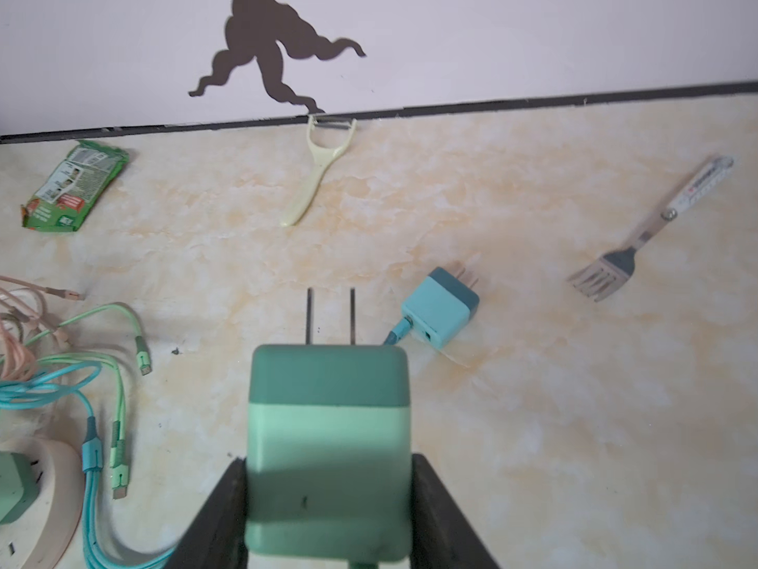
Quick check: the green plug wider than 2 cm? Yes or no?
Yes
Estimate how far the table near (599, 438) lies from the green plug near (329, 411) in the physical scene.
22.9 cm
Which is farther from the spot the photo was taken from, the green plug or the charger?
The charger
